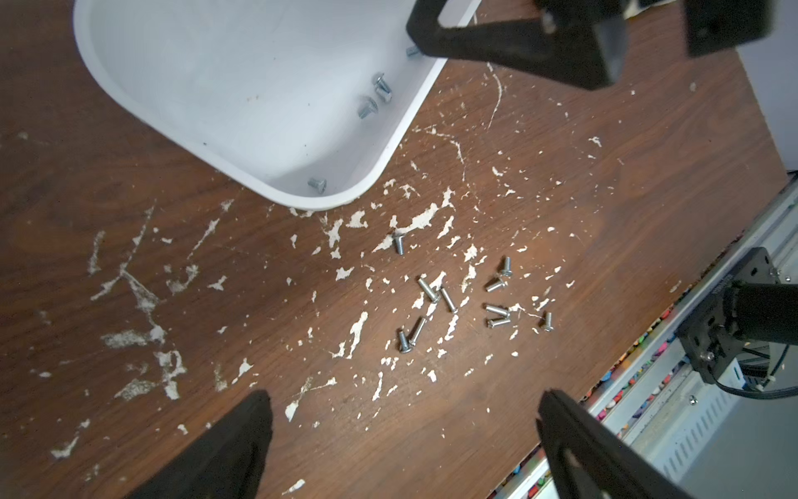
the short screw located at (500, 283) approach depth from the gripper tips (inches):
5.8
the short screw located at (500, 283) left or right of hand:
right
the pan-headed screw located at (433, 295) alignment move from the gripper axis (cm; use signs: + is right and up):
(2.6, -5.0)
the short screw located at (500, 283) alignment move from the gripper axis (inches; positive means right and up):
(3.4, -2.1)
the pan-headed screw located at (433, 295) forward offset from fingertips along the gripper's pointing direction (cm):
12.7
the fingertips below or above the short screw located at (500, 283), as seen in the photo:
below
